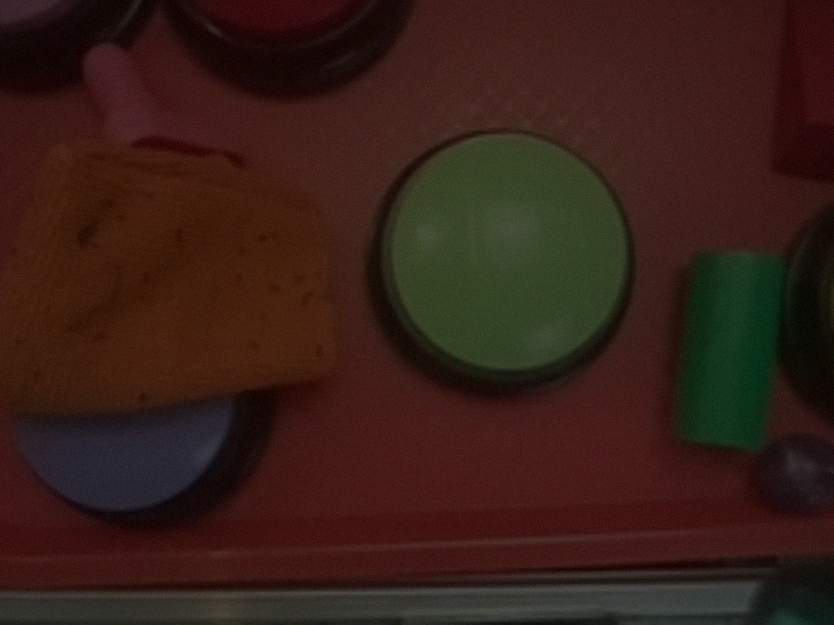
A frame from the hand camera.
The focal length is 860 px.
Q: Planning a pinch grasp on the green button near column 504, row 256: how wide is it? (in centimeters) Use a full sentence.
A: The real width of the green button near column 504, row 256 is roughly 8.2cm.
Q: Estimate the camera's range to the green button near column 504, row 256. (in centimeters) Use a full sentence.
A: The green button near column 504, row 256 appears at a camera distance of 26.6cm.
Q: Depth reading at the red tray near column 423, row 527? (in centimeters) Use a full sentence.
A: The red tray near column 423, row 527 sits 28.7cm from the camera.
